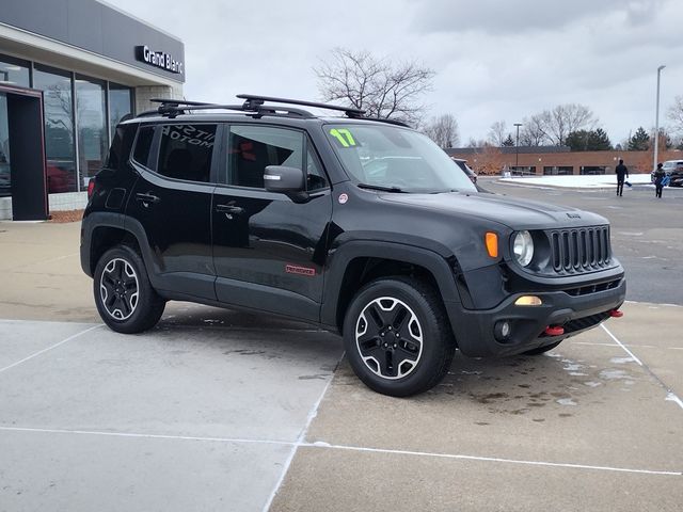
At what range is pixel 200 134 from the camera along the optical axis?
19.9 feet

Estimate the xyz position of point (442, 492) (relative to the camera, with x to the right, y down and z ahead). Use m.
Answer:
(0.48, 1.13, 3.50)

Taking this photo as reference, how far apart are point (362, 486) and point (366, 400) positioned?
1.27 metres

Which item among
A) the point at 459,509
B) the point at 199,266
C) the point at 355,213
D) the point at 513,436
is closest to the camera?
the point at 459,509

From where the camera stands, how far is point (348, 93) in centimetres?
3312

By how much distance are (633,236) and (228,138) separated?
42.3 feet

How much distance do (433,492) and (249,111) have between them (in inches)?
137

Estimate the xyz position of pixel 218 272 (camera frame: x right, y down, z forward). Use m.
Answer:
(-0.97, 0.13, 5.76)

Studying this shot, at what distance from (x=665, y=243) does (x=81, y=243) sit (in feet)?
39.8

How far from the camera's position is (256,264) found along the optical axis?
18.0 ft

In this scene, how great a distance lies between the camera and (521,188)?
172 ft

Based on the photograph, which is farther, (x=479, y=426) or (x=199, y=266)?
(x=199, y=266)

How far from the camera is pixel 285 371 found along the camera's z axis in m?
5.45

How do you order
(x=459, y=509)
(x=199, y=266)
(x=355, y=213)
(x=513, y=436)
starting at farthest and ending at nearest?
(x=199, y=266) > (x=355, y=213) > (x=513, y=436) > (x=459, y=509)

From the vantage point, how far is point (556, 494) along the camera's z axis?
348 centimetres

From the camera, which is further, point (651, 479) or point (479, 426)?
point (479, 426)

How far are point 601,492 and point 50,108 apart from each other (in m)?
20.3

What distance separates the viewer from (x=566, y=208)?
5.28 metres

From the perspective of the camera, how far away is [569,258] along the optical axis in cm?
483

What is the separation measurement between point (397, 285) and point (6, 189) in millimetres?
16173

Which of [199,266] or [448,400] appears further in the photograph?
[199,266]

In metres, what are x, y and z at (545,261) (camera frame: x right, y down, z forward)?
(1.30, 0.04, 4.63)

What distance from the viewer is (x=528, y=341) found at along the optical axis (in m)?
4.54
